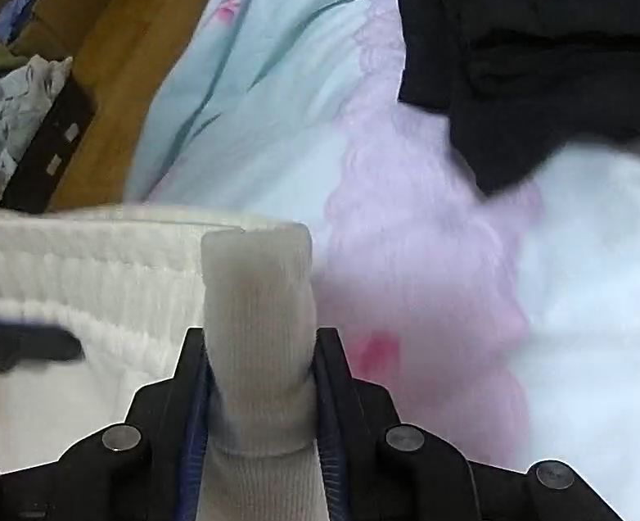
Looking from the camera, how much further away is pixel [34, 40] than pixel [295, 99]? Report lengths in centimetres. Around 89.4cm
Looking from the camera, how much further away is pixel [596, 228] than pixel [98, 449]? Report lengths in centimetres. Around 17.1cm
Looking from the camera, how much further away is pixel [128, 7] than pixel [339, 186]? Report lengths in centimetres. Around 106.4cm
